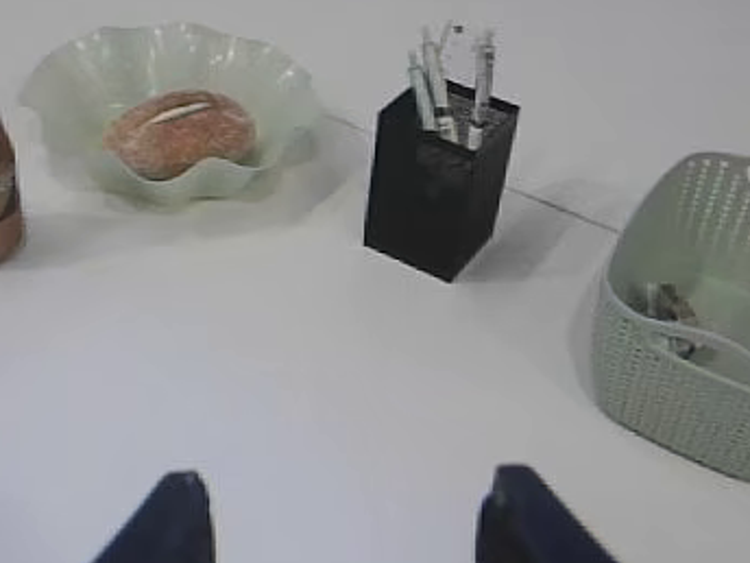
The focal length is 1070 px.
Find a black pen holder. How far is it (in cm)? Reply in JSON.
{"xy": [437, 190], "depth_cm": 69.6}
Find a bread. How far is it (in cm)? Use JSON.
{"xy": [175, 129], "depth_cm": 75.2}
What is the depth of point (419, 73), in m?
0.714
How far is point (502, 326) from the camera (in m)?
0.702
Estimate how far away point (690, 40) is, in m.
1.057
